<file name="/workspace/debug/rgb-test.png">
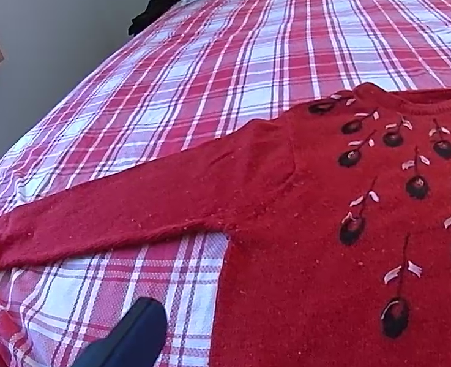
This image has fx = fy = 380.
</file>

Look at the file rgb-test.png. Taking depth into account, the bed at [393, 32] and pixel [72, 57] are 63 in apart.
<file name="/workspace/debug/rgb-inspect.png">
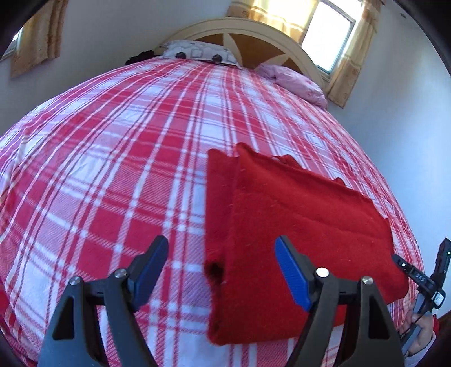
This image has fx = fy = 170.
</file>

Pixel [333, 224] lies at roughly 8 in from the camera.
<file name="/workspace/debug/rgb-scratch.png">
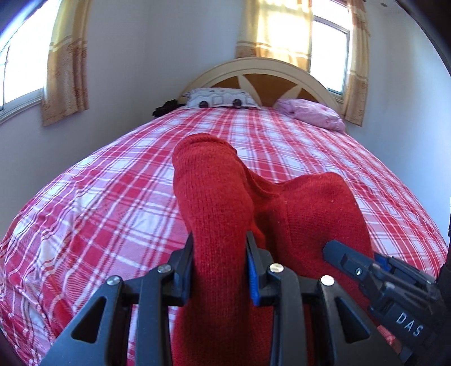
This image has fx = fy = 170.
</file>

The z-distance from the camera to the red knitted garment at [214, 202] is 5 in.
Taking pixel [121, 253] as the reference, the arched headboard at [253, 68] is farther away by 43 in.
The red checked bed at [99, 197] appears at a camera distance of 10 in.
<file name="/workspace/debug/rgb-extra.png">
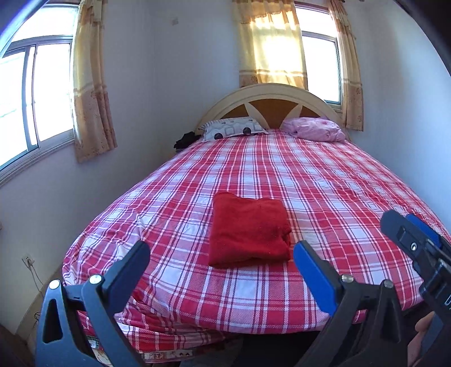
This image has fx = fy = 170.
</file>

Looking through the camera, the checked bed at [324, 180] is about 25 in away.
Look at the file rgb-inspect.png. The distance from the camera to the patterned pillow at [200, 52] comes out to 36 in.
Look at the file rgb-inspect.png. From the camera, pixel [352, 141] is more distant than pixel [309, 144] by 13 in.
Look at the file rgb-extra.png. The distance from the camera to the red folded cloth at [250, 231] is 15 in.
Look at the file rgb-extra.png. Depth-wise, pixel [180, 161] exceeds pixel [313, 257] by 34 in.
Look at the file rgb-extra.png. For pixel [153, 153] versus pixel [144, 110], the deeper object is pixel [153, 153].
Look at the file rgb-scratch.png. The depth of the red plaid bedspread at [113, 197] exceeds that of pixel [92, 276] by 5 in.
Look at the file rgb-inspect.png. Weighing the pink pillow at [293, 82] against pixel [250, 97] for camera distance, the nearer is pixel [250, 97].
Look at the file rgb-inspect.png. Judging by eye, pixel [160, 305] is 4 in from the camera.
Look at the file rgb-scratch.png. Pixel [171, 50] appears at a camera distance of 50 in.
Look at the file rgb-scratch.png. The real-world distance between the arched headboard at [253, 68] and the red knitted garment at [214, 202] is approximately 66 in.
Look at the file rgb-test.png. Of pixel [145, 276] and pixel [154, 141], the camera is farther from pixel [154, 141].
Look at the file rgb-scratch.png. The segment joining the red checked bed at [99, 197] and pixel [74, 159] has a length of 42 in.
